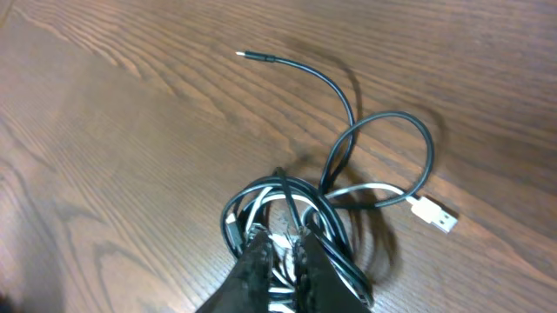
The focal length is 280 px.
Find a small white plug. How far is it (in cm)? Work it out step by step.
Pixel: (426, 209)
Opposite edges: (428, 223), (440, 206)
Span in the image = sqrt((440 - 428)**2 + (223 - 206)**2) = 21 px
Real span ~ 1.5 cm
Distance from the camera = focal length * real span / span in the image = 280 * 1.5 / 21 = 20.0 cm
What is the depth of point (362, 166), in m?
0.231
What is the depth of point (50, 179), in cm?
41.8
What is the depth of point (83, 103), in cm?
42.0
